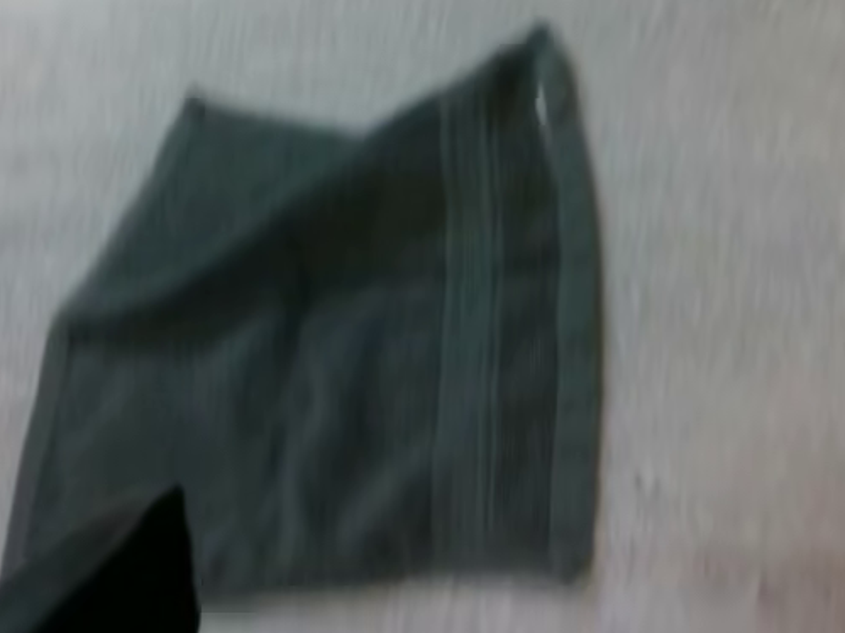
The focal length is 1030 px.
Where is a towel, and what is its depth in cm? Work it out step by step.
Pixel: (339, 354)
Endpoints: (282, 122), (311, 588)
Span in pixels = sqrt((311 - 282)^2 + (588 - 122)^2) = 467 px
True span: about 21.5 cm
Distance = focal length * true span / span in pixels = 1030 * 21.5 / 467 = 47.4 cm
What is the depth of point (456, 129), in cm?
46.5
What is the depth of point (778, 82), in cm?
43.5
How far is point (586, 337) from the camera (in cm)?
40.8
